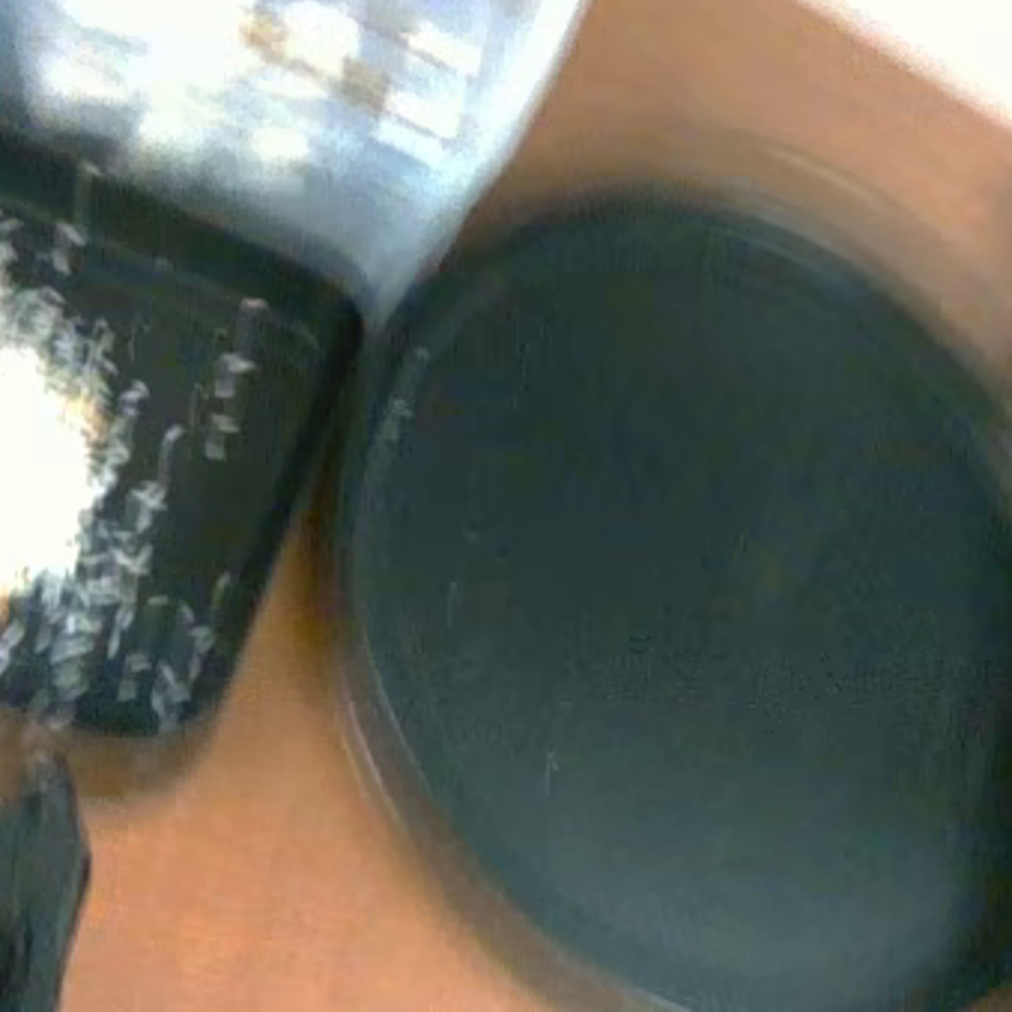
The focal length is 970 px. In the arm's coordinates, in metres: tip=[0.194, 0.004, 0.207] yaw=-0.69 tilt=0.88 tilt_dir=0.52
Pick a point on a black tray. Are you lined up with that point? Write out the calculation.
Black tray: at (195, 294)
Spot straight below the gripper: (263, 822)
Gap right in the picture ≈ -0.042 m
Gap up in the picture ≈ 0.170 m
Picture right, in the arm's axes = (cos(yaw), sin(yaw)) = (cos(-0.69), sin(-0.69)) = (0.771, -0.637)
Picture up, in the arm's axes = (-sin(yaw), cos(yaw)) = (0.637, 0.771)
Move = gap right × picture right + gap up × picture up = -0.042 × (0.771, -0.637) + 0.170 × (0.637, 0.771) = (0.076, 0.158) m
Goal = tip + move = (0.194, 0.004) + (0.076, 0.158) = (0.270, 0.162) m
Length of the move = √(0.076² + 0.158²) = 0.175 m
Lined up (within 0.02 m)? 0.175 ≥ 0.02, so no
